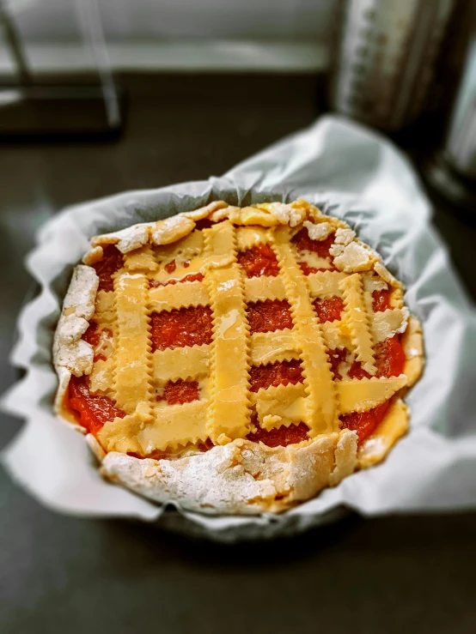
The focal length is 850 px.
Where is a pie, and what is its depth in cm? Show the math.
Pixel: (236, 356)
Opposite edges: (56, 359), (422, 353)
Size in pixels = sqrt((422 - 56)**2 + (359 - 353)**2) = 366 px
Physical size ~ 23.5 cm
Distance = focal length * physical size / size in pixels = 850 * 23.5 / 366 = 54.6 cm
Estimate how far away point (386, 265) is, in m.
0.58
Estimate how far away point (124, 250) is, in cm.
54.9
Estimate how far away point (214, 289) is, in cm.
54.7
